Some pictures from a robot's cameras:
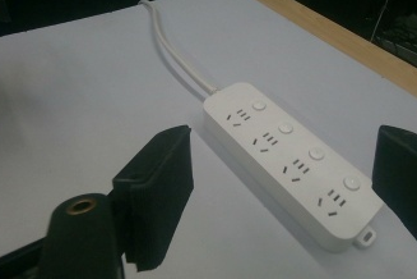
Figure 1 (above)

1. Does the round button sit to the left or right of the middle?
right
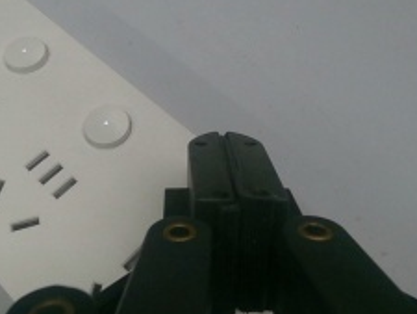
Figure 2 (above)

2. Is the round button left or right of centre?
left
